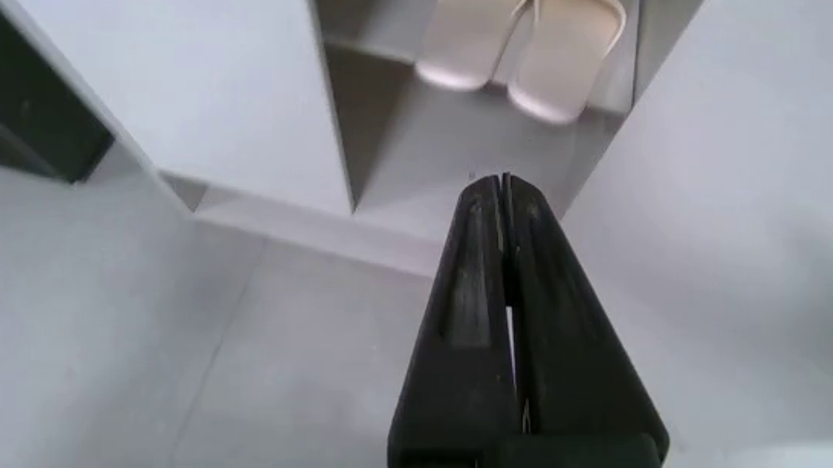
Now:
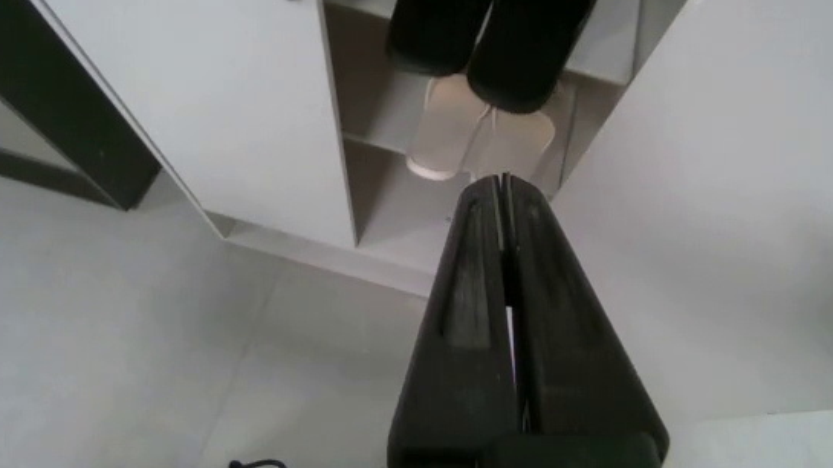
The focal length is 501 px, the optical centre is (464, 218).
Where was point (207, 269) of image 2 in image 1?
[168, 251]
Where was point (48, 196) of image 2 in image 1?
out of view
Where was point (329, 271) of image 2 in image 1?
[317, 250]
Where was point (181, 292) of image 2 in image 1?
[136, 279]
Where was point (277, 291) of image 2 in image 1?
[254, 275]
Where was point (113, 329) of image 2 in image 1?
[52, 325]
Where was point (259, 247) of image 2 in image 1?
[232, 222]
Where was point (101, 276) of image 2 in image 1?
[39, 261]
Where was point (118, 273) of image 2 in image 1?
[60, 257]
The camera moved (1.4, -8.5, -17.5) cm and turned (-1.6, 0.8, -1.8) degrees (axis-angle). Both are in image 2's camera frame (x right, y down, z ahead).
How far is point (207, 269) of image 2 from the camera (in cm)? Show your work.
In image 1: (168, 251)
Lens distortion: small
With the camera's turn undone = (168, 251) rotated by (1.6, -0.8, 1.8) degrees = (158, 228)
Shift in x = 158 − 207 = -49 px
Pixels from centre = 158 − 464 = -306 px
Depth = (focal length × move right − pixels from centre × move ahead) ÷ shift = (501 × 1.4 − (-306) × (-17.5)) ÷ (-49) = (701.4 − 5355) ÷ (-49) = -4653.6 ÷ (-49) = 95.0 cm
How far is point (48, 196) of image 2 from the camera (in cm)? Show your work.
In image 1: out of view, so can't triangulate
Depth ≈ 98.1 cm
